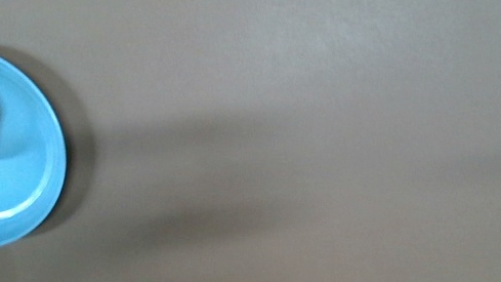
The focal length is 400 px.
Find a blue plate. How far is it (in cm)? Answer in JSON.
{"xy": [2, 194], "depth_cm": 39.8}
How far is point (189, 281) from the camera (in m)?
0.433
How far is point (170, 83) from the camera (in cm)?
38.9
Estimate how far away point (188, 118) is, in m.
0.397
